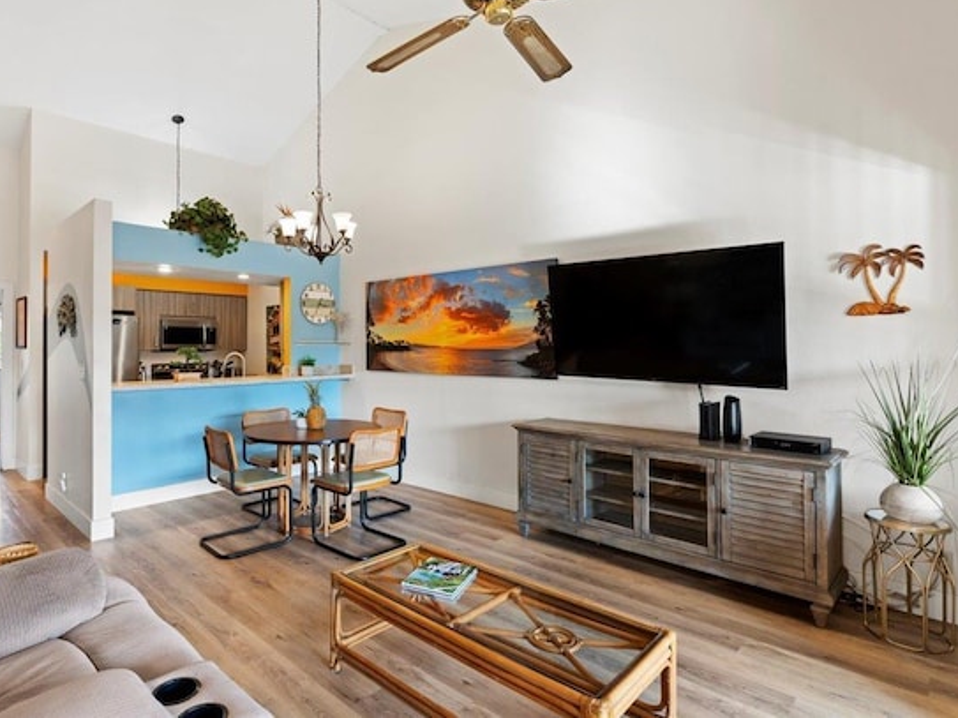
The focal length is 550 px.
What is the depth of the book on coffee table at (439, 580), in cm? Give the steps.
Opposite edges: (400, 586), (477, 569)
Actual size ~ 32.7 cm
Size in the image = sqrt((477 - 400)**2 + (586 - 569)**2) = 79 px
Distance from the camera = focal length * actual size / size in the image = 550 * 32.7 / 79 = 227.7 cm
